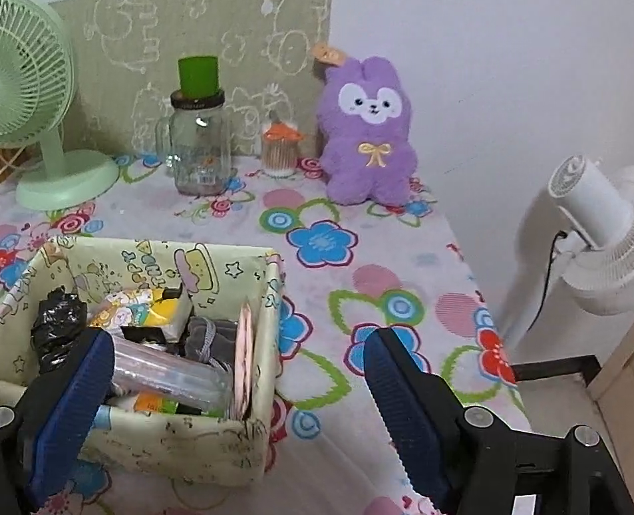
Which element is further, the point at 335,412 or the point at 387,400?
the point at 335,412

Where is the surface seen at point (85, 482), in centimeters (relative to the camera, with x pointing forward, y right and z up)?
(23.2, -15.8, -17.0)

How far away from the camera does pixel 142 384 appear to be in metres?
0.25

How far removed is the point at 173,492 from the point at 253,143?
0.55 metres

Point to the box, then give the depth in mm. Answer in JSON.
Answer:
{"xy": [175, 444], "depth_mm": 199}

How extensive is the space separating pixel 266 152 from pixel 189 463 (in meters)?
0.47

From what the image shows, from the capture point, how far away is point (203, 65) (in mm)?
449

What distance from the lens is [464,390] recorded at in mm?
338

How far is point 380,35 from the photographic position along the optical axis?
55.7cm

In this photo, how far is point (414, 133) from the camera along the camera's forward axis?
66.1 cm

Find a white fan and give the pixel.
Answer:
(607, 231)

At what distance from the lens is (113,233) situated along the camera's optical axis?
0.46 meters

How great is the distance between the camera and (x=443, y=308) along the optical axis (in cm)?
41.7

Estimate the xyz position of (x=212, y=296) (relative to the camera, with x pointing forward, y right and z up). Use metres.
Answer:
(0.326, -0.084, -0.032)

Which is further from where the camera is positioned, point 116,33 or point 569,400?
point 569,400

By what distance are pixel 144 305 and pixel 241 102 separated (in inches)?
16.86

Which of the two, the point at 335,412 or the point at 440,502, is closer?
the point at 440,502

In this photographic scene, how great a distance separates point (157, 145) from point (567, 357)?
1.35 m

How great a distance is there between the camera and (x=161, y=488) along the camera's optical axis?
0.798 feet
